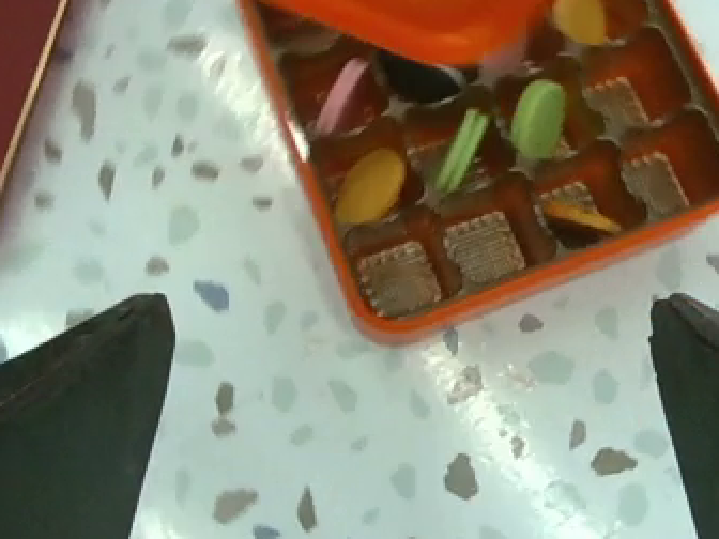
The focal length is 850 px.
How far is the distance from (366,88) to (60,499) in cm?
29.1

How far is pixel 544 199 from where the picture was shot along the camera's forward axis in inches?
14.32

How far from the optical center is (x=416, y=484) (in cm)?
38.0

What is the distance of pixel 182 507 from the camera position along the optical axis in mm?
380

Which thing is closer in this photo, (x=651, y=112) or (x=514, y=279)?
(x=514, y=279)

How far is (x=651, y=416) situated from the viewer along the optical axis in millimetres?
383

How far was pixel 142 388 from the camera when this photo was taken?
0.14 meters

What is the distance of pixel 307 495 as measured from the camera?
0.38 m

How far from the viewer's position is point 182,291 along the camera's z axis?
0.40 m

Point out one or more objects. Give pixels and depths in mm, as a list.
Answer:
- cookies (538, 118): 369 mm

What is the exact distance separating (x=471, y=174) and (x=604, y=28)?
9.6 cm

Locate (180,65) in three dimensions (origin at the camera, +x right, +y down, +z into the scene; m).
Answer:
(-0.090, -0.103, 0.424)

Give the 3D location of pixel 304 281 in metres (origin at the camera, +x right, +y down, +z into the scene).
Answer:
(-0.025, 0.005, 0.400)

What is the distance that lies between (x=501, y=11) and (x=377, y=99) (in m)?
0.13

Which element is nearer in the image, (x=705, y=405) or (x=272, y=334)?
(x=705, y=405)

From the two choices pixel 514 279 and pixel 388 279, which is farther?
pixel 388 279

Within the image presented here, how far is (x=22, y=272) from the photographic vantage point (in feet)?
1.32

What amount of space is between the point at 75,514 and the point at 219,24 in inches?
13.94
